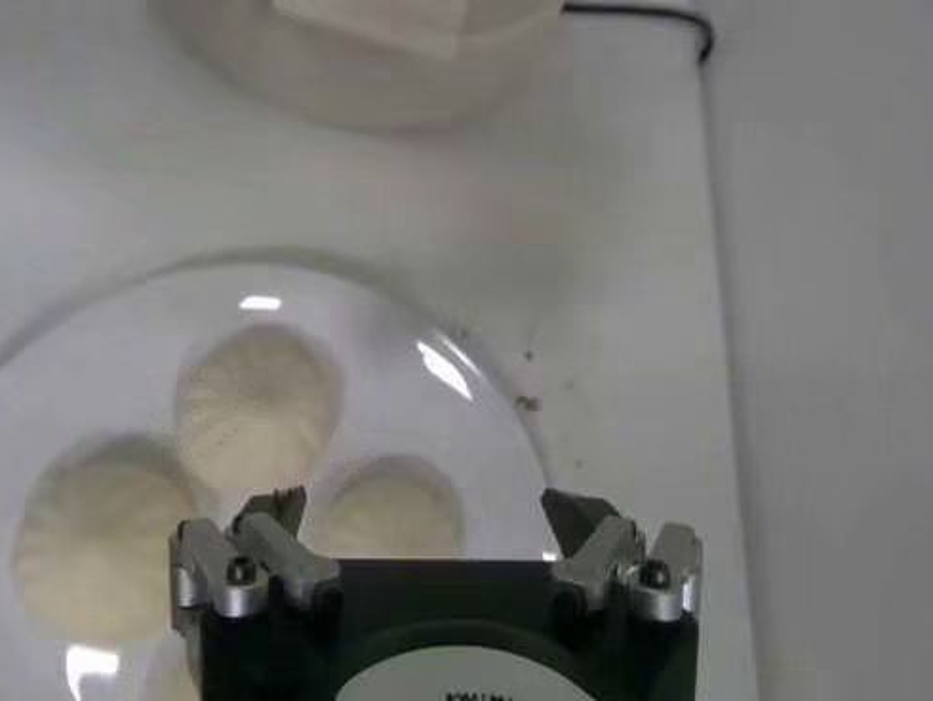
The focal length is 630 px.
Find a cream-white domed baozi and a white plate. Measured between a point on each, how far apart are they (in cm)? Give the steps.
Cream-white domed baozi: at (252, 402), depth: about 30.4 cm
White plate: at (79, 385), depth: about 30.7 cm
Difference in the image plane: about 8.6 cm
Depth difference = 30.7 - 30.4 = 0.3 cm
Straight-line distance = sqrt(difference in the image plane^2 + depth difference^2) = sqrt(8.6^2 + 0.3^2) = 8.6 cm
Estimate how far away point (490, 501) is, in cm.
35.1
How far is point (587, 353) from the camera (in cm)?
39.7
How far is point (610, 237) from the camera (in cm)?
42.3
